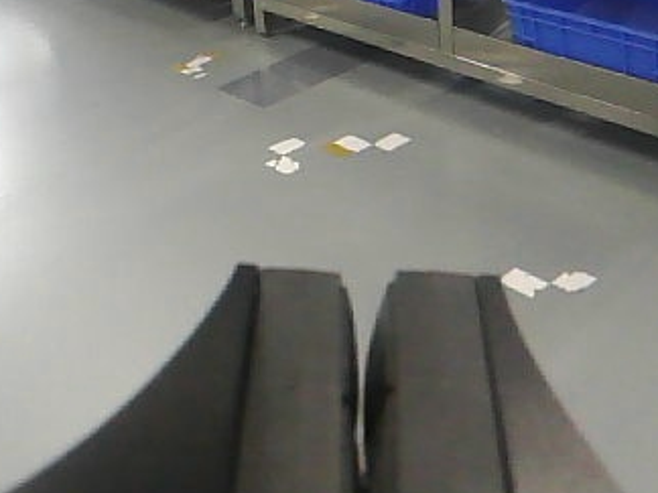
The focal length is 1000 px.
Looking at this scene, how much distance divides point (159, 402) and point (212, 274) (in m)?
1.577

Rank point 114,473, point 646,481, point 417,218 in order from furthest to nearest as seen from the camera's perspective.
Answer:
1. point 417,218
2. point 646,481
3. point 114,473

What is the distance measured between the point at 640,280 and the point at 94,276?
87.7cm

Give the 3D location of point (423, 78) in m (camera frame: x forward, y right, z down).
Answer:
(2.211, 0.211, -0.376)

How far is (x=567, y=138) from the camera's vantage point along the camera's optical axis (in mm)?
1948

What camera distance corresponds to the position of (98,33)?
8.434 ft

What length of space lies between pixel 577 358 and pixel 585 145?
2.016 ft

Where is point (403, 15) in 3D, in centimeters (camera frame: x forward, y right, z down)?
(208.0, 15.7, -49.0)

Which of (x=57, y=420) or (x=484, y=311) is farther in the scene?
(x=57, y=420)

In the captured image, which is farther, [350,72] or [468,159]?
[350,72]

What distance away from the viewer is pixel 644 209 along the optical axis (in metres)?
1.726

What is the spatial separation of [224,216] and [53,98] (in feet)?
2.298

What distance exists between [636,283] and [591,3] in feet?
2.398

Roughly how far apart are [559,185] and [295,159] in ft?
1.665

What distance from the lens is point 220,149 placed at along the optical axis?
200.7 cm

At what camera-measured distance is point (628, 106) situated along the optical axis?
5.832 ft

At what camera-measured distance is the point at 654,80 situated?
1.737m

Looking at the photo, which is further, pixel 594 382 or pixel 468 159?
pixel 468 159

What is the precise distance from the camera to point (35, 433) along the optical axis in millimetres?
1393

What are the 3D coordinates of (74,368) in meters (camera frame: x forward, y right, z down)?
(1.495, -0.370, 0.174)

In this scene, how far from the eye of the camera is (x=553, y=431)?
0.305ft

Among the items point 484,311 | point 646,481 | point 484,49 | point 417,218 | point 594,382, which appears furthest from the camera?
point 484,49

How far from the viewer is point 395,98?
2.144m
